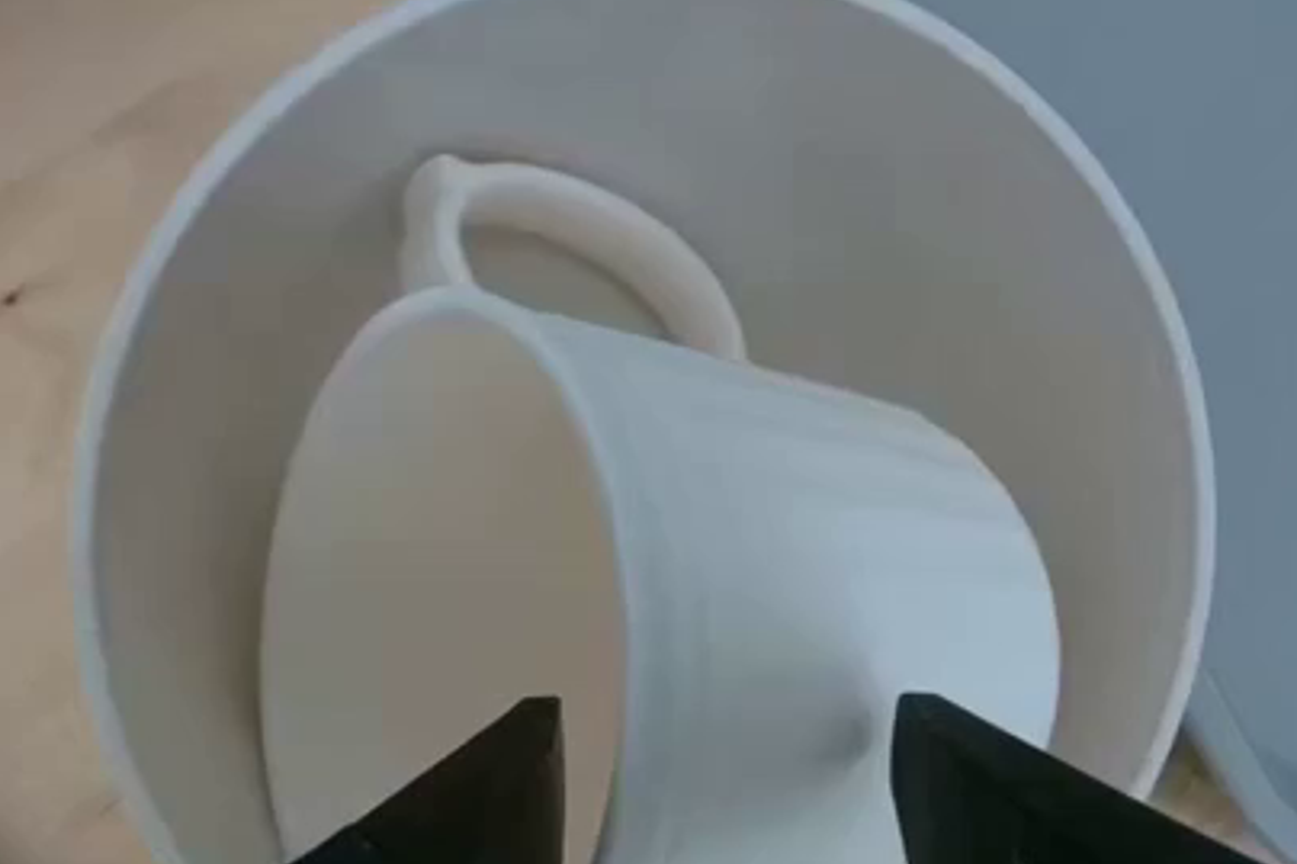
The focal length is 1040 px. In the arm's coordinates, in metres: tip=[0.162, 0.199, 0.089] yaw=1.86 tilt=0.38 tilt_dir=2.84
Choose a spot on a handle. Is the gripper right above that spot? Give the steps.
Handle: at (515, 197)
Where the gripper would land: (743, 743)
Error right in the picture ≈ -0.018 m
Error up in the picture ≈ 0.071 m
Picture right, in the arm's axes = (cos(yaw), sin(yaw)) = (cos(1.86), sin(1.86)) = (-0.285, 0.958)
Picture up, in the arm's axes = (-sin(yaw), cos(yaw)) = (-0.958, -0.285)
Move = error right × picture right + error up × picture up = -0.018 × (-0.285, 0.958) + 0.071 × (-0.958, -0.285) = (-0.063, -0.037) m
Target = tip + move = (0.162, 0.199) + (-0.063, -0.037) = (0.099, 0.162) m
Distance to move = √((-0.063)² + (-0.037)²) = 0.073 m
Lined up (within 0.02 m)? 0.073 ≥ 0.02, so no
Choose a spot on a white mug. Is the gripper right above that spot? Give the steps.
White mug: at (614, 521)
Where the gripper would land: (743, 743)
Error right in the picture ≈ -0.015 m
Error up in the picture ≈ 0.023 m
Picture right, in the arm's axes = (cos(yaw), sin(yaw)) = (cos(1.86), sin(1.86)) = (-0.285, 0.958)
Picture up, in the arm's axes = (-sin(yaw), cos(yaw)) = (-0.958, -0.285)
Move = error right × picture right + error up × picture up = -0.015 × (-0.285, 0.958) + 0.023 × (-0.958, -0.285) = (-0.018, -0.021) m
Target = tip + move = (0.162, 0.199) + (-0.018, -0.021) = (0.144, 0.178) m
Distance to move = √((-0.018)² + (-0.021)²) = 0.028 m
Lined up (within 0.02 m)? 0.028 ≥ 0.02, so no
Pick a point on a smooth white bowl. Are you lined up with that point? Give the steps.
Smooth white bowl: at (890, 200)
Where the gripper would land: (743, 743)
Error right in the picture ≈ 0.037 m
Error up in the picture ≈ 0.071 m
Picture right, in the arm's axes = (cos(yaw), sin(yaw)) = (cos(1.86), sin(1.86)) = (-0.285, 0.958)
Picture up, in the arm's axes = (-sin(yaw), cos(yaw)) = (-0.958, -0.285)
Move = error right × picture right + error up × picture up = 0.037 × (-0.285, 0.958) + 0.071 × (-0.958, -0.285) = (-0.079, 0.015) m
Target = tip + move = (0.162, 0.199) + (-0.079, 0.015) = (0.083, 0.214) m
Distance to move = √((-0.079)² + 0.015²) = 0.080 m
Lined up (within 0.02 m)? 0.080 ≥ 0.02, so no
